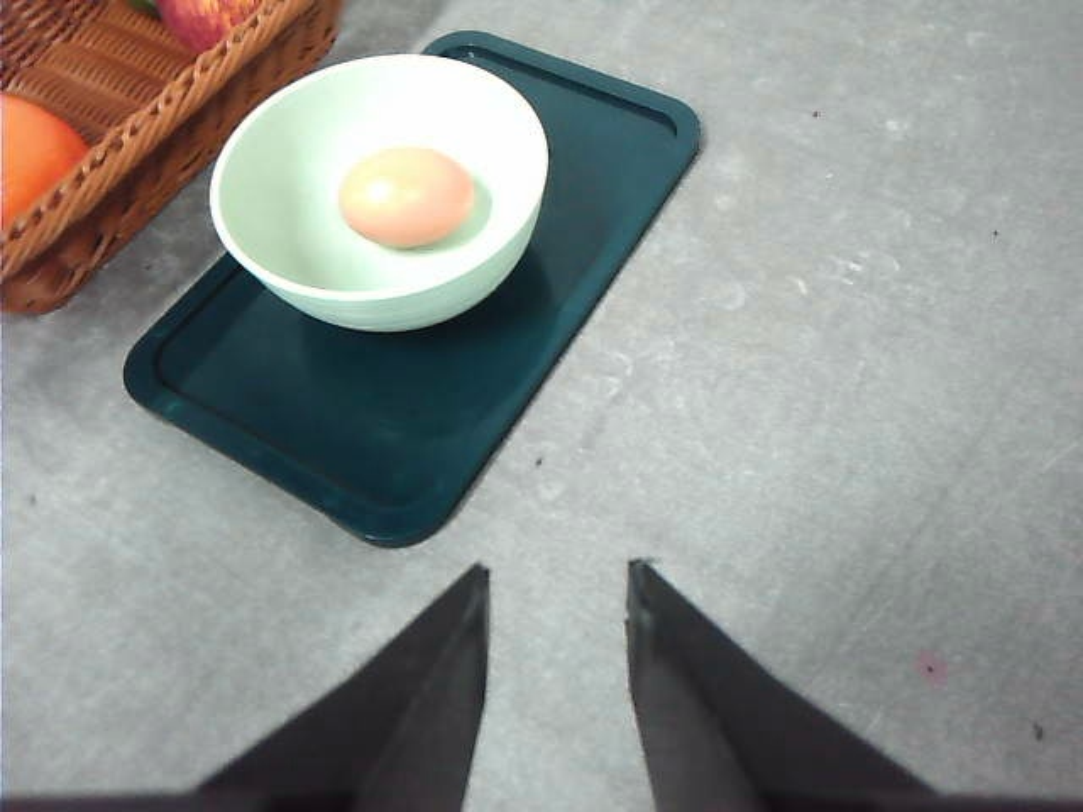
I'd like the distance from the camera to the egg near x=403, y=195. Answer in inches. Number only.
13.1
